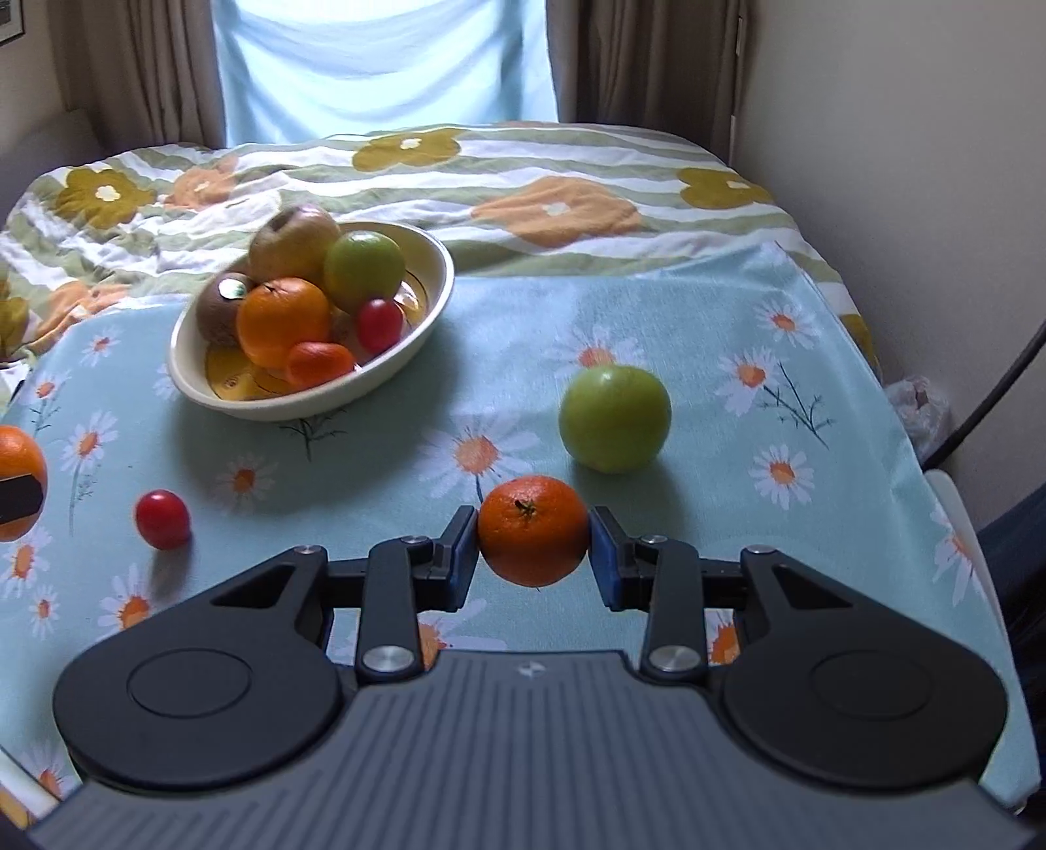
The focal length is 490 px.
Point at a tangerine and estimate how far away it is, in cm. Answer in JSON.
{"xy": [531, 526], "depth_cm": 12.3}
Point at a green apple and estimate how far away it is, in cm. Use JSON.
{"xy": [615, 411], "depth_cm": 20.8}
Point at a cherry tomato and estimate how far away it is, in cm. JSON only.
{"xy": [161, 514], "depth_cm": 18.2}
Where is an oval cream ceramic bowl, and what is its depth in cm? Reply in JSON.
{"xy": [430, 263], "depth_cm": 31.6}
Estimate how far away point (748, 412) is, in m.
0.260
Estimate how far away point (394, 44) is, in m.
1.164
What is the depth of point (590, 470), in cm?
23.5
